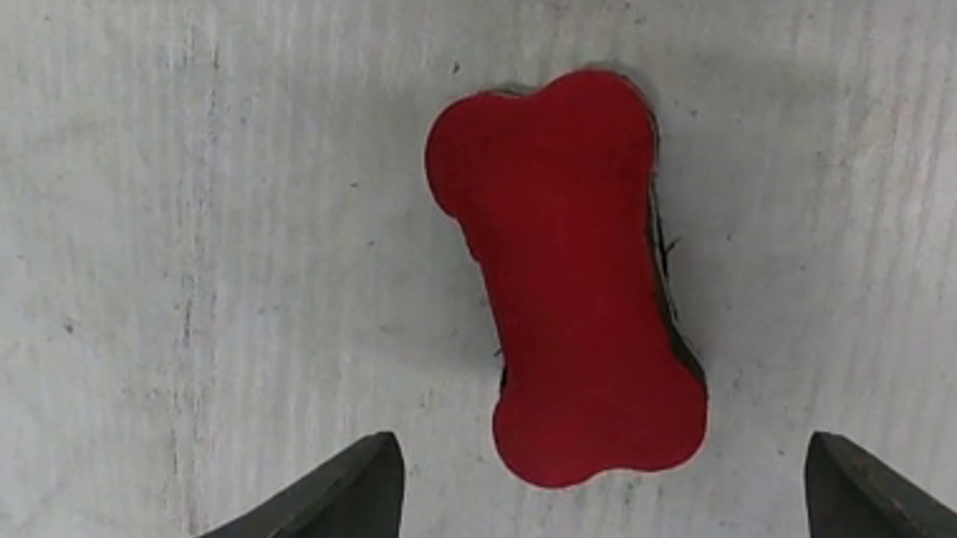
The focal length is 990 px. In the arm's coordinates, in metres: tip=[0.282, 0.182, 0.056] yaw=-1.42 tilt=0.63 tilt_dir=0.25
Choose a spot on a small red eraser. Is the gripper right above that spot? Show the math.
Small red eraser: pixel (541, 175)
Where the gripper would land: (611, 411)
Offset right in the picture ~ -0.011 m
Offset up in the picture ~ 0.041 m
Picture right, in the arm's axes = (cos(yaw), sin(yaw)) = (cos(-1.42), sin(-1.42)) = (0.150, -0.989)
Picture up, in the arm's axes = (-sin(yaw), cos(yaw)) = (0.989, 0.150)
Move = offset right * picture right + offset up * picture up = -0.011 * (0.150, -0.989) + 0.041 * (0.989, 0.150) = (0.039, 0.017) m
Goal = tip + move = (0.282, 0.182) + (0.039, 0.017) = (0.321, 0.199) m
Length of the move = sqrt(0.039**2 + 0.017**2) = 0.043 m
Lined up (within 0.02 m)? 0.043 >= 0.02, so no
